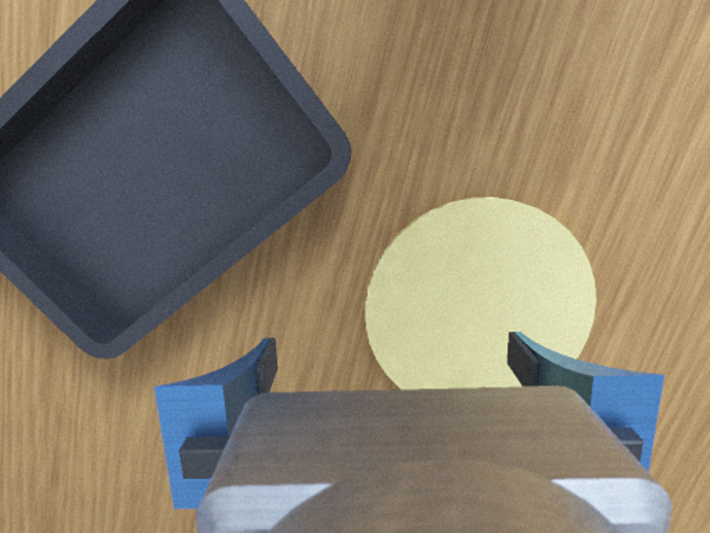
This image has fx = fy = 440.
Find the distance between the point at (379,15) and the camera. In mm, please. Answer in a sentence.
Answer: I'd say 162 millimeters.
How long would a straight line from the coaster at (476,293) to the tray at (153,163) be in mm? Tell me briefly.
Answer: ~142 millimeters
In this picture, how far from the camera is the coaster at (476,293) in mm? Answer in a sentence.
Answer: The coaster at (476,293) sits about 187 millimeters away.
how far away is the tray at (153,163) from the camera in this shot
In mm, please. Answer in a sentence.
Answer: It's roughly 174 millimeters from the lens.
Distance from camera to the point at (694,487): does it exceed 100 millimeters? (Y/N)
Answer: Y
